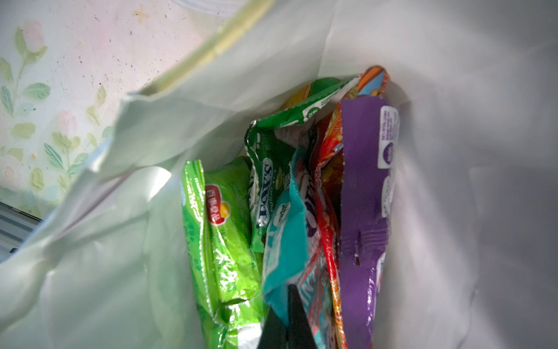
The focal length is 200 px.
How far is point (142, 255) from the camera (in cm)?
9.9
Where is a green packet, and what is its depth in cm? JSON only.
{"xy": [225, 265], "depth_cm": 11.3}
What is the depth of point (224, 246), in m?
0.110
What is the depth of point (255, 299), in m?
0.120
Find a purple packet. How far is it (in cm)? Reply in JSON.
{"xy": [370, 119], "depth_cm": 9.3}
